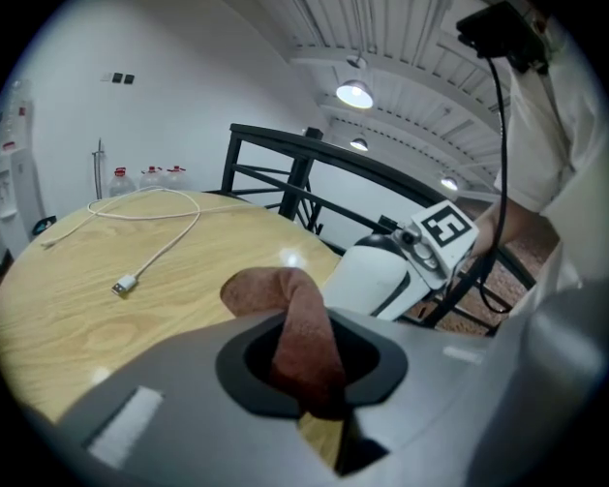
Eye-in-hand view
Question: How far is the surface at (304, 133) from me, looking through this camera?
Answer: 121.4cm

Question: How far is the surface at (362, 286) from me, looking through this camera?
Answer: 12.4cm

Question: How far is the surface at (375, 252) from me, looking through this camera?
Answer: 12.3cm

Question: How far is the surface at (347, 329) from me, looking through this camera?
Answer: 7.7cm

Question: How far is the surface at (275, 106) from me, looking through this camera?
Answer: 176.6cm

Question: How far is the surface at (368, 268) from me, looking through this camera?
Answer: 12.2cm

